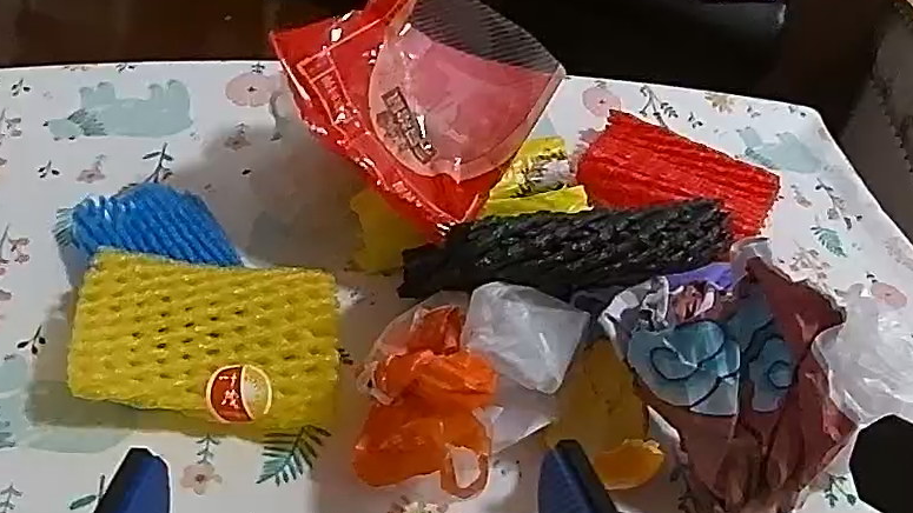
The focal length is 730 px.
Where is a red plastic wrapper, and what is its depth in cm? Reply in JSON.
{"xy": [418, 86], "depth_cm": 25.1}
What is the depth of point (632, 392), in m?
0.203
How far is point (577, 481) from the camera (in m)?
0.101
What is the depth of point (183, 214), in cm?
25.4
